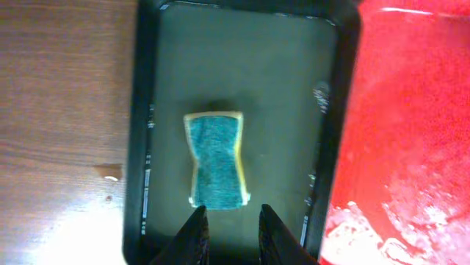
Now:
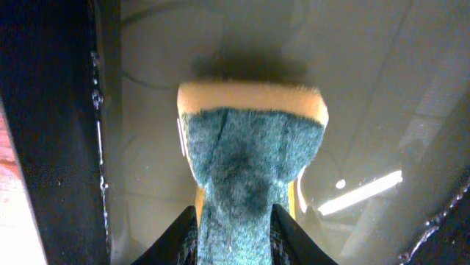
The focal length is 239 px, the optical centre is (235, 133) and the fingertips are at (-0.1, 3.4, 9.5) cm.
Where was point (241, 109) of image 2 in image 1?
[208, 116]
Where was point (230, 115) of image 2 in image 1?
[205, 118]
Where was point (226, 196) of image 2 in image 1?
[206, 156]
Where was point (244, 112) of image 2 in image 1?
[209, 116]
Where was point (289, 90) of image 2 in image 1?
[225, 111]
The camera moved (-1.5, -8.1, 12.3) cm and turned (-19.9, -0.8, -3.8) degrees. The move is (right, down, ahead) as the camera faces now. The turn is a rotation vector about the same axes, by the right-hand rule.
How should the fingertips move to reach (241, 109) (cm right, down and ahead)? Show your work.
In image 1: (208, 116)
Lens distortion: small
With the camera's turn undone = (208, 116) rotated by (19.9, 0.8, 3.8) degrees = (213, 25)
Disparity in y = 25 - 109 = -84 px
Pixels from centre = 25 - 133 = -108 px
Depth = (focal length * move down - pixels from centre * move ahead) / disparity = (239 * (-8.1) - (-108) * 12.3) / (-84) = (-1935.9 - (-1328.4)) / (-84) = -607.5 / (-84) = 7.2 cm
Right of the camera = (x - centre x) * depth / focal length = (241 - 235) * 7.2 / 239 = 0.2 cm
Down from the camera = (y - centre y) * depth / focal length = (109 - 133) * 7.2 / 239 = -0.7 cm
Offset = (right, down, depth) - fingertips = (0.2, -0.7, 7.2) - (-0.1, 3.4, 9.5) = (0.3, -4.1, -2.3) cm
Between the fingers? no
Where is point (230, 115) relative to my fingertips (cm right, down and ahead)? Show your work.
In image 1: (205, 118)
Lens distortion: small
With the camera's turn undone = (205, 118) rotated by (19.9, 0.8, 3.8) degrees = (210, 27)
Disparity in y = 27 - 115 = -88 px
Pixels from centre = 27 - 133 = -106 px
Depth = (focal length * move down - pixels from centre * move ahead) / disparity = (239 * (-8.1) - (-106) * 12.3) / (-88) = (-1935.9 - (-1303.8)) / (-88) = -632.1 / (-88) = 7.2 cm
Right of the camera = (x - centre x) * depth / focal length = (230 - 235) * 7.2 / 239 = -0.2 cm
Down from the camera = (y - centre y) * depth / focal length = (115 - 133) * 7.2 / 239 = -0.5 cm
Offset = (right, down, depth) - fingertips = (-0.2, -0.5, 7.2) - (-0.1, 3.4, 9.5) = (-0.1, -3.9, -2.3) cm
Between the fingers? no
